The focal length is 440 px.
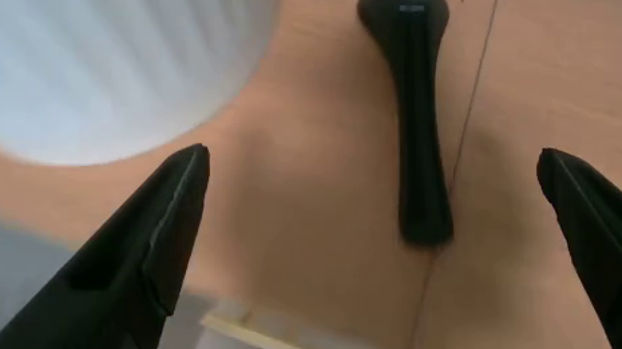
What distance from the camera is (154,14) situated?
0.162 meters

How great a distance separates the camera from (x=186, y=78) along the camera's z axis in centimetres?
19.8

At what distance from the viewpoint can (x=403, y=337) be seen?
184 millimetres

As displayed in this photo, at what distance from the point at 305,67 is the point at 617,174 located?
0.169m

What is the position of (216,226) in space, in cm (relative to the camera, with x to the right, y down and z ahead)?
(-4.3, 2.4, 20.7)

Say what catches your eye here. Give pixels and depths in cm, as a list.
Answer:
- black spoon (413,104): 21.3 cm

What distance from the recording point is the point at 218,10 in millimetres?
188

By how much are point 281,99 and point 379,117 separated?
0.052 m

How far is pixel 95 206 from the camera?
0.215 metres

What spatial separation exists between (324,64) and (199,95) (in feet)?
0.236

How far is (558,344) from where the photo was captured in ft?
0.574

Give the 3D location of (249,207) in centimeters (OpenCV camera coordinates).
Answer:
(-2.8, 1.6, 20.9)

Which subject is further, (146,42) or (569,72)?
(569,72)

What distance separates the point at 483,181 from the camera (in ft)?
0.684

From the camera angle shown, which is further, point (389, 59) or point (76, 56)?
point (389, 59)

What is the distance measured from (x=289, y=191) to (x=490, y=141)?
0.105m

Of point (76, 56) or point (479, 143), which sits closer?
point (76, 56)

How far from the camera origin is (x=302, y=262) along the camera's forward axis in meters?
0.198
